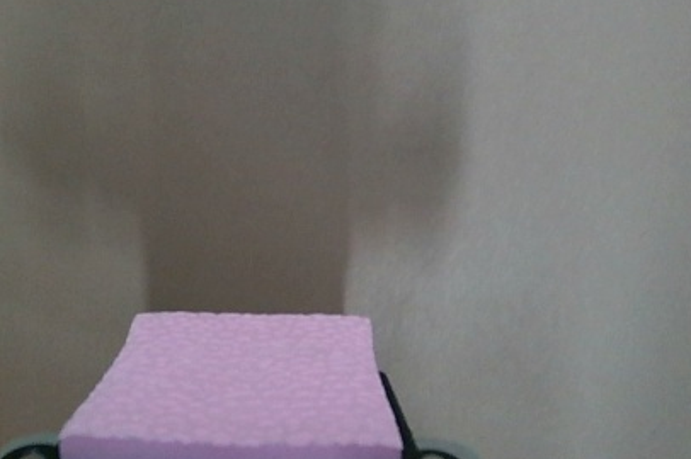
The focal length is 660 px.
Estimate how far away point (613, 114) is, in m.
0.195
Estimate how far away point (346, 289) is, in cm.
21.2
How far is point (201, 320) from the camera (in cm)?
15.3
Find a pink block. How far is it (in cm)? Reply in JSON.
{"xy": [230, 449], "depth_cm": 10.5}
